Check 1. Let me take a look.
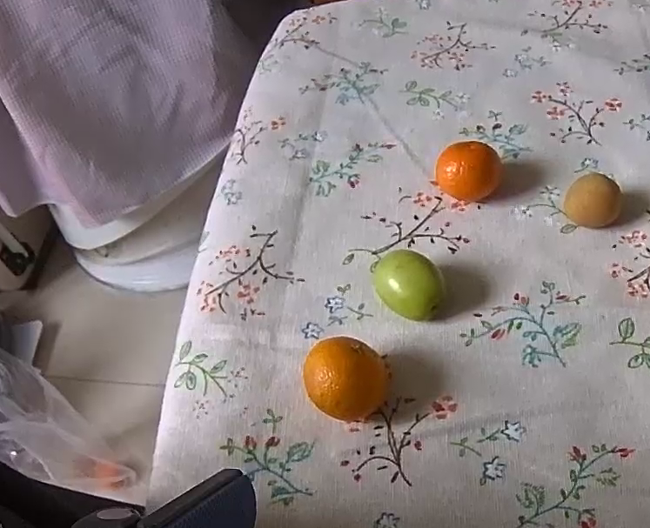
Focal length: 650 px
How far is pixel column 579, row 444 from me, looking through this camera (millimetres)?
233 mm
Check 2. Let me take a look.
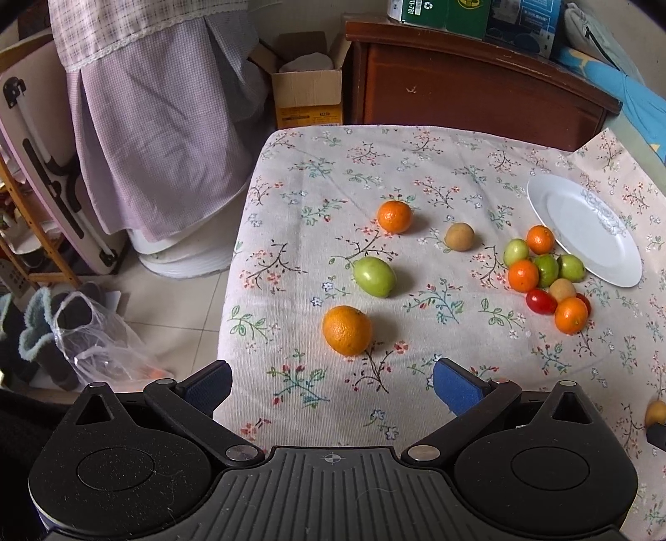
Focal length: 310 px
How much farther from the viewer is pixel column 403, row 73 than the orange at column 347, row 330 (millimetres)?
154 mm
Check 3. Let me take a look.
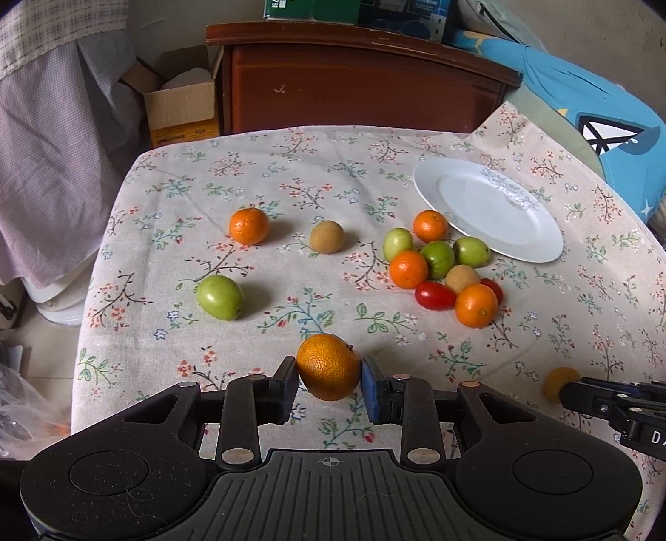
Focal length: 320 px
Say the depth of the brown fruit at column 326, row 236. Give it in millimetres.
250 mm
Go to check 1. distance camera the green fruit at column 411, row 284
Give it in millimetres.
278 mm
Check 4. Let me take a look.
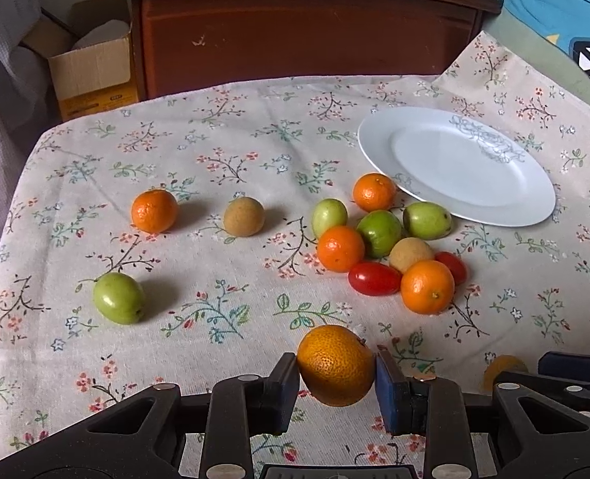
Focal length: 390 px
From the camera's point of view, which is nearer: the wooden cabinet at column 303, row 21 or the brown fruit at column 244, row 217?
The brown fruit
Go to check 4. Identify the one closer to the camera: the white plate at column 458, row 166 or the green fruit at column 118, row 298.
The green fruit
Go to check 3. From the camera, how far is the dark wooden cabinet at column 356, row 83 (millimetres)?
391 mm
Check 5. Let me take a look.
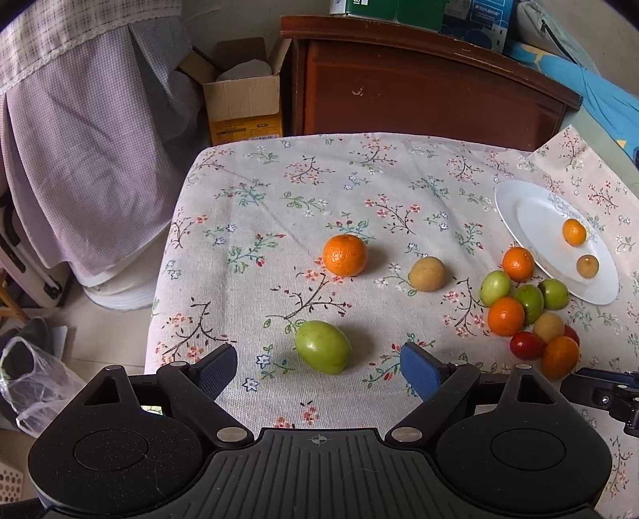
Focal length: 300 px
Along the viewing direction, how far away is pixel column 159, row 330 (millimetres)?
183 mm
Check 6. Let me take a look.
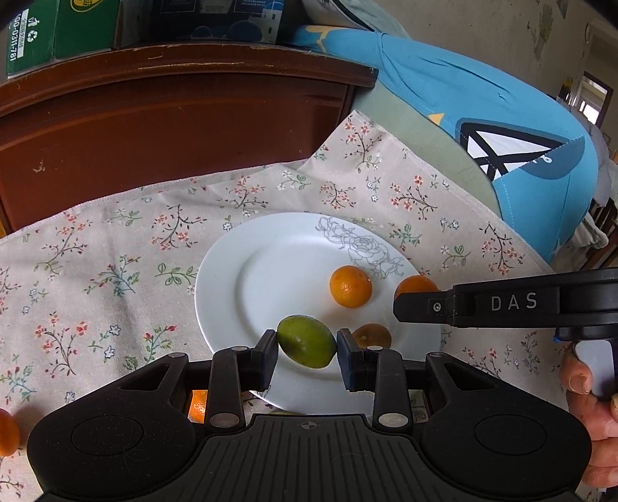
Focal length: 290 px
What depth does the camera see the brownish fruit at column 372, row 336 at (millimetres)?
193 mm
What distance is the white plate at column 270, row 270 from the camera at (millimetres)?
244 mm
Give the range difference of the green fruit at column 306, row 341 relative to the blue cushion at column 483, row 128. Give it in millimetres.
-94 mm
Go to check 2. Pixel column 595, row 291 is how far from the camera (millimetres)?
251 mm
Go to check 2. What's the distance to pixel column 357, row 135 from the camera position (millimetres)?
401 mm
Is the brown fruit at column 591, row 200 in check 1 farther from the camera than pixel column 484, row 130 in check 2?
No
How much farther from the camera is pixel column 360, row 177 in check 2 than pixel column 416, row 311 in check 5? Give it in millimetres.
137 mm
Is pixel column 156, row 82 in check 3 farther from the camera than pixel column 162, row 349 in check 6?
Yes
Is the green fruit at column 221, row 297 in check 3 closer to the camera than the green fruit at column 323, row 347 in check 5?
No
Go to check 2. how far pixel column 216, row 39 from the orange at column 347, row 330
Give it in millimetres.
483 mm
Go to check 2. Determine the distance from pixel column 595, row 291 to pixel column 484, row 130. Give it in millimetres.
307 mm
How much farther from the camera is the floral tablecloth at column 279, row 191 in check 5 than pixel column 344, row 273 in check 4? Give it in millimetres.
45 mm
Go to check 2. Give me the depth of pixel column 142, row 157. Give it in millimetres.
428 mm
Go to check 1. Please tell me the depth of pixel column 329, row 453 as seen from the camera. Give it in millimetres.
258 mm
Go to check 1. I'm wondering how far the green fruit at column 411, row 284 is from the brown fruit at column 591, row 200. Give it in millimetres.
98 mm
